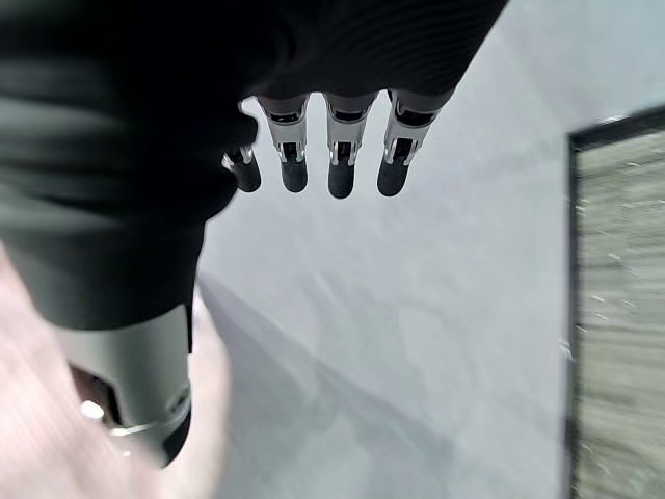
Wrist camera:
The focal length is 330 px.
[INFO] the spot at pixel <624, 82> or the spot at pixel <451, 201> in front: The spot at pixel <451, 201>.
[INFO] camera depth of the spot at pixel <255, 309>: 9.6 inches.
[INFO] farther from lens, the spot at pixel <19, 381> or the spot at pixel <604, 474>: The spot at pixel <604, 474>.
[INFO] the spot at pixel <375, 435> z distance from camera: 12.0 inches.
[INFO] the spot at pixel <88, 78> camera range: 1.6 inches.
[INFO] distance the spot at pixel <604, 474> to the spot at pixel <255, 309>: 28.5 inches.
